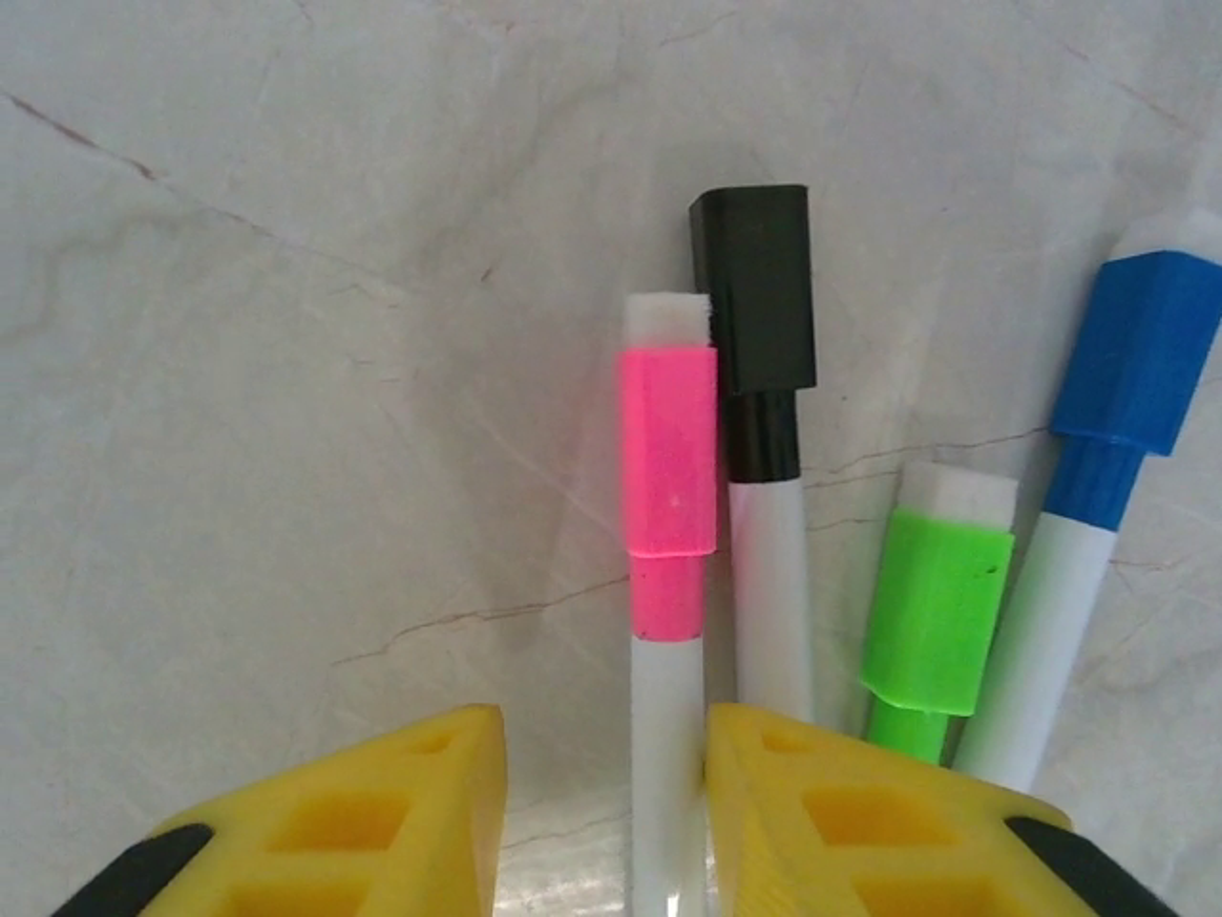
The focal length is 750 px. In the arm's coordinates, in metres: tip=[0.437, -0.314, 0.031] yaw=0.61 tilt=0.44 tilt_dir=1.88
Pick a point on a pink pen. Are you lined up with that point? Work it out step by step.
Pink pen: at (669, 367)
Going straight down, the gripper lands at: (598, 723)
Gap right in the picture ≈ 0.006 m
Gap up in the picture ≈ 0.046 m
Picture right, in the arm's axes = (cos(yaw), sin(yaw)) = (cos(0.61), sin(0.61)) = (0.820, 0.573)
Picture up, in the arm's axes = (-sin(yaw), cos(yaw)) = (-0.573, 0.820)
Move = gap right × picture right + gap up × picture up = 0.006 × (0.820, 0.573) + 0.046 × (-0.573, 0.820) = (-0.021, 0.041) m
Target = tip + move = (0.437, -0.314) + (-0.021, 0.041) = (0.416, -0.273) m
Distance to move = √((-0.021)² + 0.041²) = 0.046 m
Lined up (within 0.02 m)? 0.046 ≥ 0.02, so no
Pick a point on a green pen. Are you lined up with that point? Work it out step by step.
Green pen: at (948, 545)
Going straight down, the gripper lands at: (598, 723)
Gap right in the picture ≈ 0.042 m
Gap up in the picture ≈ 0.025 m
Picture right, in the arm's axes = (cos(yaw), sin(yaw)) = (cos(0.61), sin(0.61)) = (0.820, 0.573)
Picture up, in the arm's axes = (-sin(yaw), cos(yaw)) = (-0.573, 0.820)
Move = gap right × picture right + gap up × picture up = 0.042 × (0.820, 0.573) + 0.025 × (-0.573, 0.820) = (0.020, 0.045) m
Target = tip + move = (0.437, -0.314) + (0.020, 0.045) = (0.457, -0.269) m
Distance to move = √(0.020² + 0.045²) = 0.049 m
Lined up (within 0.02 m)? 0.049 ≥ 0.02, so no
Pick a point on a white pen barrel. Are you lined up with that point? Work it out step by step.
White pen barrel: at (774, 629)
Going straight down, the gripper lands at: (598, 723)
Gap right in the picture ≈ 0.021 m
Gap up in the picture ≈ 0.014 m
Picture right, in the arm's axes = (cos(yaw), sin(yaw)) = (cos(0.61), sin(0.61)) = (0.820, 0.573)
Picture up, in the arm's axes = (-sin(yaw), cos(yaw)) = (-0.573, 0.820)
Move = gap right × picture right + gap up × picture up = 0.021 × (0.820, 0.573) + 0.014 × (-0.573, 0.820) = (0.009, 0.024) m
Target = tip + move = (0.437, -0.314) + (0.009, 0.024) = (0.446, -0.290) m
Distance to move = √(0.009² + 0.024²) = 0.026 m
Lined up (within 0.02 m)? 0.026 ≥ 0.02, so no
